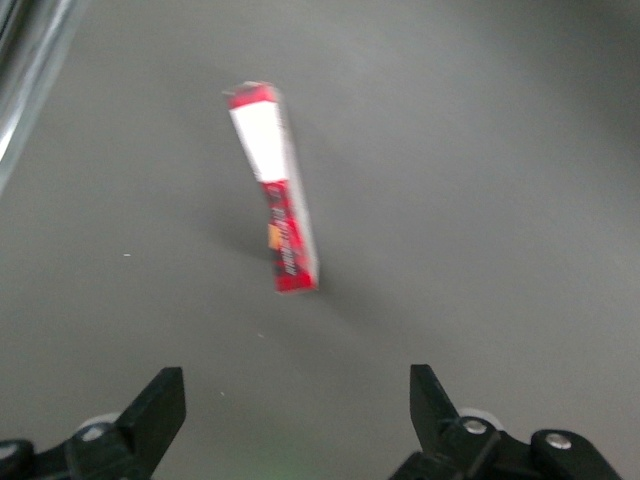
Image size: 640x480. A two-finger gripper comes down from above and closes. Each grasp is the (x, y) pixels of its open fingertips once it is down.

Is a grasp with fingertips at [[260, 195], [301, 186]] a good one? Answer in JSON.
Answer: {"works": true}

